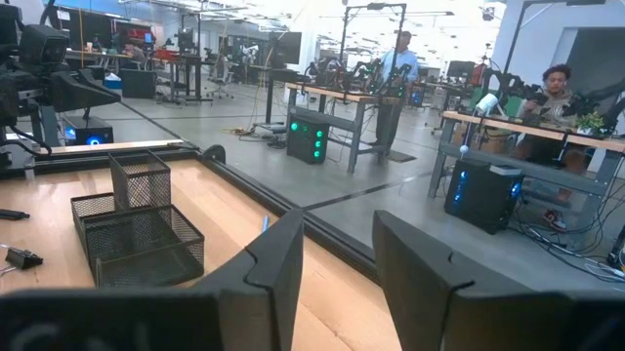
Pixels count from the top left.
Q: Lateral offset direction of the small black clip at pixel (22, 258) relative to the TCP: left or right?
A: left
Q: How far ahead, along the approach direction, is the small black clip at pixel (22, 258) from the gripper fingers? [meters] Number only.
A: 0.207
